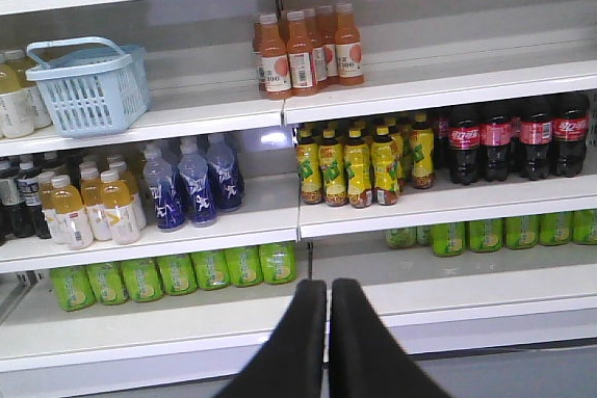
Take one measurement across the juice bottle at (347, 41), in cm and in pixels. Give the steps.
Physical size ≈ 17.6 cm
Opposite edges: (344, 3), (352, 85)
Apparent size = √((352 − 344)² + (85 − 3)²) = 82 px
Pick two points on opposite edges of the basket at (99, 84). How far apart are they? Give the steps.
Physical size ≈ 24.5 cm
Opposite edges: (40, 91), (146, 80)
Apparent size = √((146 − 40)² + (91 − 80)²) = 107 px
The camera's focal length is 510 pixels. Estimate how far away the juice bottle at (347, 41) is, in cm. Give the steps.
Depth = focal length × physical size / apparent size = 510 × 17.6 / 82 = 109.5 cm
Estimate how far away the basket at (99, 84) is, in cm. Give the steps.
Depth = focal length × physical size / apparent size = 510 × 24.5 / 107 = 116.8 cm
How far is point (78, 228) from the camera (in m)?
1.158
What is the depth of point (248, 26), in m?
1.437
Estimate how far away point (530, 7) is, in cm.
141.6
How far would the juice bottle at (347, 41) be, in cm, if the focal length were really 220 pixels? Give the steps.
Depth = focal length × physical size / apparent size = 220 × 17.6 / 82 = 47.2 cm
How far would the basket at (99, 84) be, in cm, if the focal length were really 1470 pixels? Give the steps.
Depth = focal length × physical size / apparent size = 1470 × 24.5 / 107 = 336.6 cm
